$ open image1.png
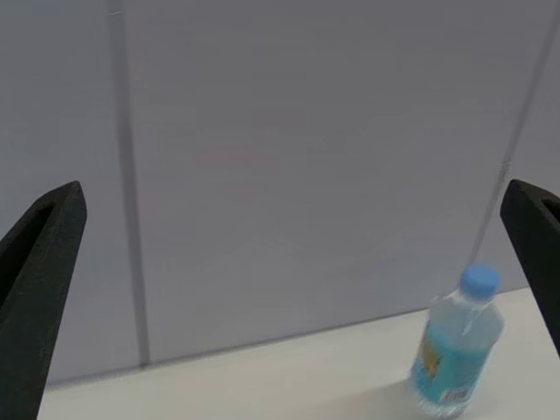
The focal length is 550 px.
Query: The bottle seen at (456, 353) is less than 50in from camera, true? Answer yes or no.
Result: Yes.
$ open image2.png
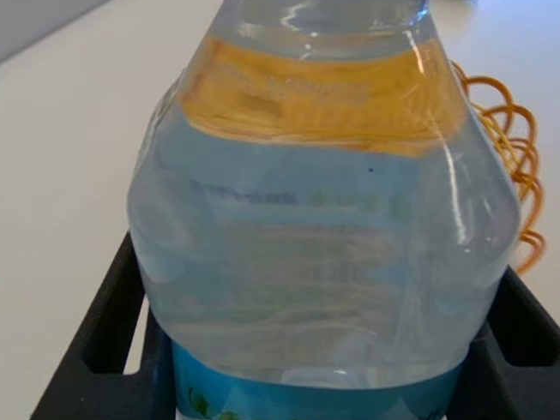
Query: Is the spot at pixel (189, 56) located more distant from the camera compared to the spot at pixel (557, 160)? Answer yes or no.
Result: Yes.
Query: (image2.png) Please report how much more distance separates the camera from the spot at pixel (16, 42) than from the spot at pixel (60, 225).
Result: Something like 4.5in.
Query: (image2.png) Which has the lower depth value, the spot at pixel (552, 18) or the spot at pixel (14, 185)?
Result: The spot at pixel (14, 185) is closer.
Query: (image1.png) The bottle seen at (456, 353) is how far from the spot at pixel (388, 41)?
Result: Just about 11.3in.
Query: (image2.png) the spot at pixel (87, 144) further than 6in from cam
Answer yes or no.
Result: Yes.
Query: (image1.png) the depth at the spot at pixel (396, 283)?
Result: Its depth is about 26.2in.
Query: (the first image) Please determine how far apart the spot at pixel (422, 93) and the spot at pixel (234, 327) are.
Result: ~12.6in
